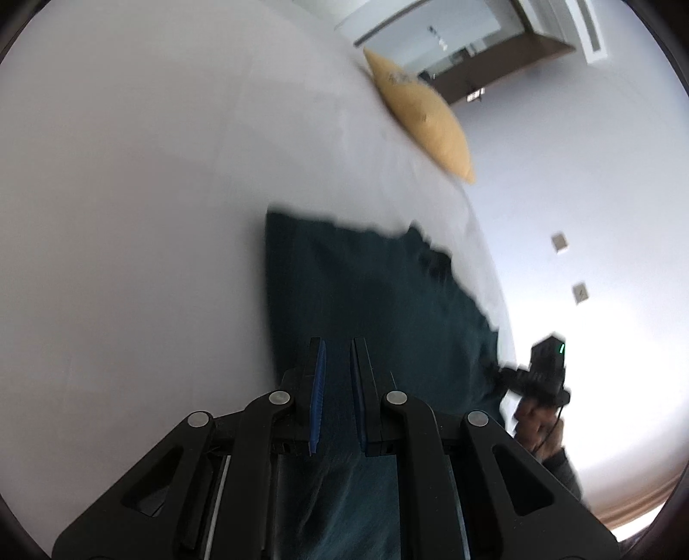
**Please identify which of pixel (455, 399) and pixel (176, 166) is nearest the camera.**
pixel (176, 166)

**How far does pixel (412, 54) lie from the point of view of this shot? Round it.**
around 272 cm

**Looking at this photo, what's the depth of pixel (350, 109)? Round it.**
around 45 cm

